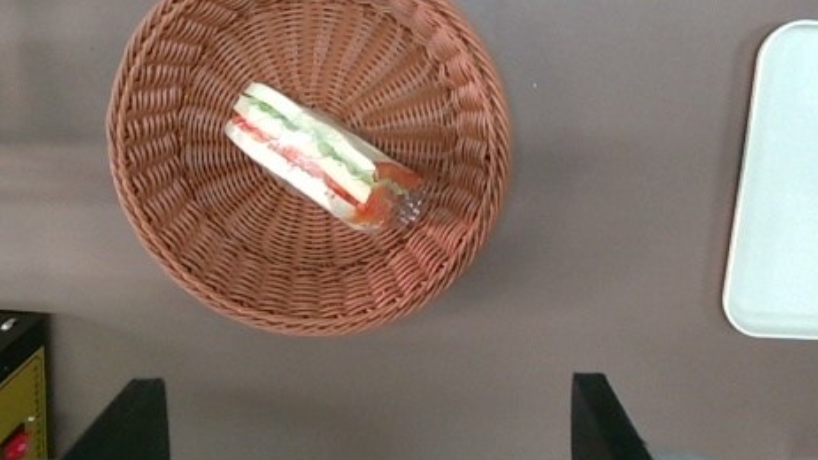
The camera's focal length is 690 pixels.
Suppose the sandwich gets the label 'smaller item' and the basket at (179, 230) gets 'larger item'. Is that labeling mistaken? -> No.
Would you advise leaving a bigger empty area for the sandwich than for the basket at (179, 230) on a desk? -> No.
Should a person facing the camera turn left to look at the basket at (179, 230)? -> No.
